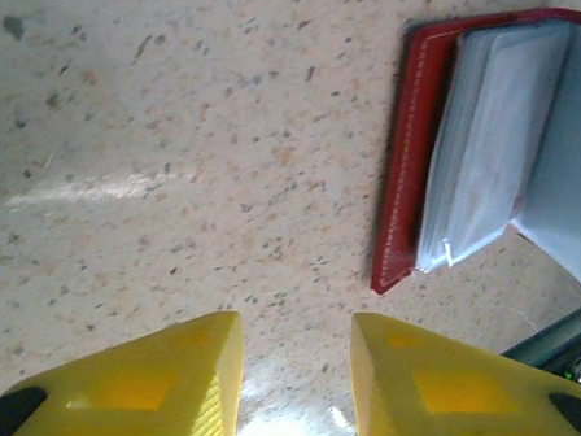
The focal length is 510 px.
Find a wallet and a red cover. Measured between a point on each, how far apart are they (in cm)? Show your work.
Wallet: at (550, 125), depth ≈ 20.7 cm
Red cover: at (432, 47), depth ≈ 15.5 cm
Gap in the image plane ≈ 6.7 cm
Depth gap = 20.7 - 15.5 = 5.2 cm
Total distance = sqrt(gap in the image plane^2 + depth gap^2) = sqrt(6.7^2 + 5.2^2) = 8.5 cm
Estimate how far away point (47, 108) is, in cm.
10.0
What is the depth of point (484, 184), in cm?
19.2
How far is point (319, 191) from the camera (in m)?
0.160
